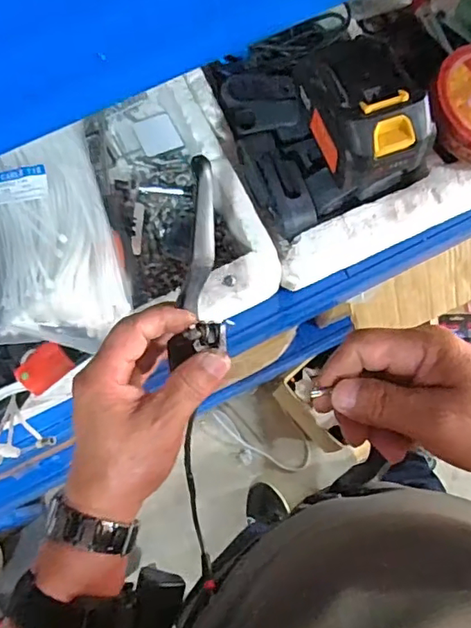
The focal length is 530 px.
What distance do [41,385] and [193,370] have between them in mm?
129

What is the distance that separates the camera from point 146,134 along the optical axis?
20.65 inches

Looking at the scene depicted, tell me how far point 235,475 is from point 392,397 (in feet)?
3.486

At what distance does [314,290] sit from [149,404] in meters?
0.235

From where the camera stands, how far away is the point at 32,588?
0.995 feet

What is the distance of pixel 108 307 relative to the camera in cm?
40.5

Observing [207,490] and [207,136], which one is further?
[207,490]

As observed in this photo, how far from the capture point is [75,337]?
396mm

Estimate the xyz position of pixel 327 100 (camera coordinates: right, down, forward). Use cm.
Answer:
(7.0, -15.9, 40.3)

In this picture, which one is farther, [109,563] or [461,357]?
[109,563]

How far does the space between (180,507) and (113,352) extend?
107.2 cm

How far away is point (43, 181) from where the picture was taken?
442mm

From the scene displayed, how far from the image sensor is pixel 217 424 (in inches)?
50.38

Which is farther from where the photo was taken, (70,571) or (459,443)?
(70,571)

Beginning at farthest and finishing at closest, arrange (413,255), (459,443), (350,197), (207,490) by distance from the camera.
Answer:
(207,490)
(413,255)
(350,197)
(459,443)

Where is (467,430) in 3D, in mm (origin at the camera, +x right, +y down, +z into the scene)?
(117, 58, 256)

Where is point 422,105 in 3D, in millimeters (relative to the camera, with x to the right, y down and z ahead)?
(137, -151, 388)

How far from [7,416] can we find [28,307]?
84 mm

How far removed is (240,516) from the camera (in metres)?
1.265

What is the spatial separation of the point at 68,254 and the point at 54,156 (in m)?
0.100

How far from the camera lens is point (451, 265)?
25.30 inches

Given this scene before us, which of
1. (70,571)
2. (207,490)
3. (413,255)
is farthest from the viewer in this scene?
(207,490)

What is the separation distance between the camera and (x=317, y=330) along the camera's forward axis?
2.722 feet
